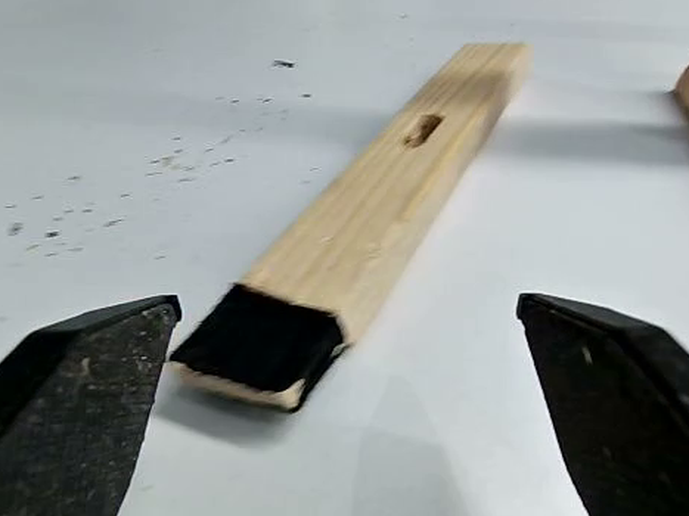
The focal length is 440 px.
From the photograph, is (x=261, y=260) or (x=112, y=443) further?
(x=261, y=260)

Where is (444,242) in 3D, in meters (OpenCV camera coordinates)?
(0.036, -0.005, 0.160)

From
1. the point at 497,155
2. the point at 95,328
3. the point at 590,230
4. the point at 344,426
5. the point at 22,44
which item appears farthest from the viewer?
the point at 22,44

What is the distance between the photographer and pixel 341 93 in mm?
255

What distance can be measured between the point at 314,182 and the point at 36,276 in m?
0.109

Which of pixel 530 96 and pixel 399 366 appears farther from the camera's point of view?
pixel 530 96

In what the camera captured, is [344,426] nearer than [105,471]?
No

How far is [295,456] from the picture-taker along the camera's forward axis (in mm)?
107

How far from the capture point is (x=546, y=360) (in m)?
0.085

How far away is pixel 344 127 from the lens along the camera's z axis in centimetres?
22.5

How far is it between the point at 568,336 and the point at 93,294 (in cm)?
14.2

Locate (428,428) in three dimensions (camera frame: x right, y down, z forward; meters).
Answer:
(0.021, 0.043, 0.111)

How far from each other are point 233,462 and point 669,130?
8.90 inches

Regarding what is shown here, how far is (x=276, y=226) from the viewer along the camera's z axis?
171 millimetres

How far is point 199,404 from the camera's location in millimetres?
117

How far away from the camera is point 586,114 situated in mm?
222

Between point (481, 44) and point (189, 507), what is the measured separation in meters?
0.253

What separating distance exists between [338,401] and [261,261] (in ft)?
0.150

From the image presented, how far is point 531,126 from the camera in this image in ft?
0.714

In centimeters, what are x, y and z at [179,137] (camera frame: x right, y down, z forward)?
(-8.2, -6.0, 22.4)

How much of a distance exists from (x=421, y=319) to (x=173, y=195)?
0.118m

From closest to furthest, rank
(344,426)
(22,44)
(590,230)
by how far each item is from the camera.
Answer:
(344,426) < (590,230) < (22,44)

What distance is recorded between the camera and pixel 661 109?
221 millimetres
